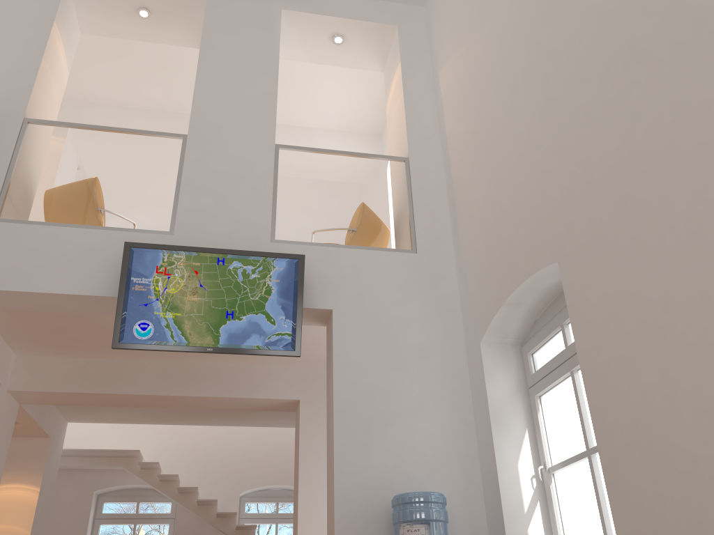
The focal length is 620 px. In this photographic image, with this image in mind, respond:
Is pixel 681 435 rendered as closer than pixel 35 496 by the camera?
Yes

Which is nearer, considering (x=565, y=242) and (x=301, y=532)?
(x=565, y=242)

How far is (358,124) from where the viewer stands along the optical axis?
8.96 meters

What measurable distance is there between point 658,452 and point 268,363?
16.8ft

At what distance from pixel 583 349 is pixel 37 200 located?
4.35 m

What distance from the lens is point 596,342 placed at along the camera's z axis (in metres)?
3.27

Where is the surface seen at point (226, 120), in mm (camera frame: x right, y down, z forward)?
(-1238, -1397, 5858)

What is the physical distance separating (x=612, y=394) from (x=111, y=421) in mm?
7965

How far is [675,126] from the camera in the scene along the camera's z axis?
2.77m

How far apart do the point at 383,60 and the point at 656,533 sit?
605 centimetres

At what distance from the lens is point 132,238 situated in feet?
16.6

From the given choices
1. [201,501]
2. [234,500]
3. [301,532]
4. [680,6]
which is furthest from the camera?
[234,500]

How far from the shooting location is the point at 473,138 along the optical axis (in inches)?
209

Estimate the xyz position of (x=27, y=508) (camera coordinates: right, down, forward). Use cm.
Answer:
(-421, 308, 790)

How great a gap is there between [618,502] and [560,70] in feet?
8.31

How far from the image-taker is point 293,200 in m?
5.58

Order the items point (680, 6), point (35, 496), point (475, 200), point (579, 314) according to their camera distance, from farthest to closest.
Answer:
point (35, 496), point (475, 200), point (579, 314), point (680, 6)

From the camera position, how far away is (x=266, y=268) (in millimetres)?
4896

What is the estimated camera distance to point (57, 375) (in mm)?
6799

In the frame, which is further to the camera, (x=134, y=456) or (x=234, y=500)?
(x=234, y=500)

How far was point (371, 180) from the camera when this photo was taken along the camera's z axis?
19.2 ft

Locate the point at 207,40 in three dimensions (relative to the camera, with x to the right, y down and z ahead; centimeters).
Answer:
(-153, -232, 632)

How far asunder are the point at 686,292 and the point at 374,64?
18.4 ft
